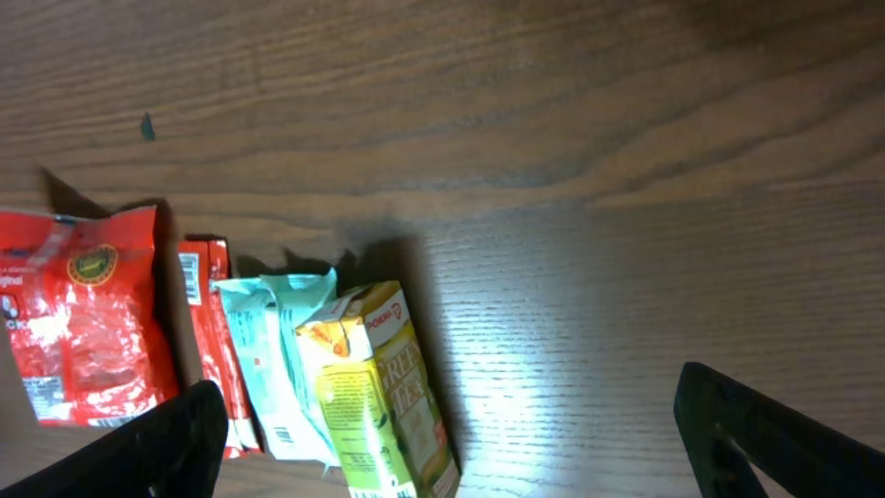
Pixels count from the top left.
How far apart are the jaw tips and the package at (90, 347) (mm)?
=> 288 mm.
Shift needed to aim at the pale green packet at (299, 441), excluding any forward motion (mm)?
=> 86 mm to the left; 151 mm down.
camera to the red snack packet at (201, 255) distance pls
I need it in mm.
=> 281 mm.
Is the red snack packet at (201, 255) right of the gripper or left of it?
=> Left.
Quick one: depth of the pale green packet at (299, 441) (mm)?
=> 273 mm.
